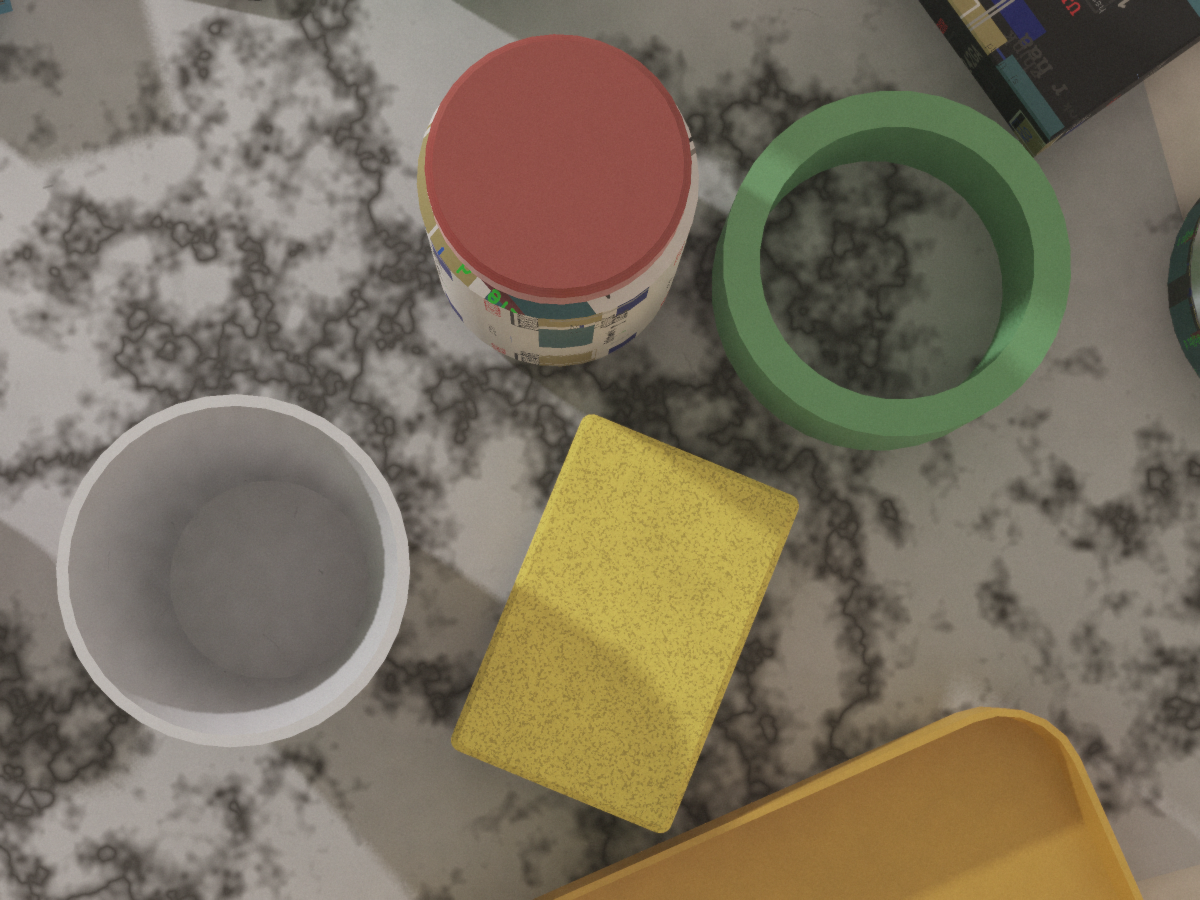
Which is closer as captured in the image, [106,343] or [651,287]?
[651,287]

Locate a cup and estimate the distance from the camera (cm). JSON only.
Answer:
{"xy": [233, 570], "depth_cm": 71.6}

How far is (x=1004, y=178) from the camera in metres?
0.685

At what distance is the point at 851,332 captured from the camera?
72.9 cm

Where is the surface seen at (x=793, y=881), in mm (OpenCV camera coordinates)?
(56, 124, 713)

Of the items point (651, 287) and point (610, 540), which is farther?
point (610, 540)

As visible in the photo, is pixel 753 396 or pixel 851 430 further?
pixel 753 396

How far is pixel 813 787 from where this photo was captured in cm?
69.1

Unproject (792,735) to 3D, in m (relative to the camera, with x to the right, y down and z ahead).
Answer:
(0.056, 0.083, 0.719)

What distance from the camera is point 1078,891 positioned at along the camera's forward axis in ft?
2.344

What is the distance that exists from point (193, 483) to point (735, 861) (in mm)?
189

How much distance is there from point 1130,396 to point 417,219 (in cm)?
21.6

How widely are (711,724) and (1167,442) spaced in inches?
6.41

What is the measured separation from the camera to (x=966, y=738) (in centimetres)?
71.7

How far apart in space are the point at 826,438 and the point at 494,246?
0.507ft

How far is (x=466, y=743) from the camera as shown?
0.682 meters

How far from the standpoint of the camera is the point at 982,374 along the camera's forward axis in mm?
681

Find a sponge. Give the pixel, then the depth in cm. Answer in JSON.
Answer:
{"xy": [625, 623], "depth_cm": 68.5}

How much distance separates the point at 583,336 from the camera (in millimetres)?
658
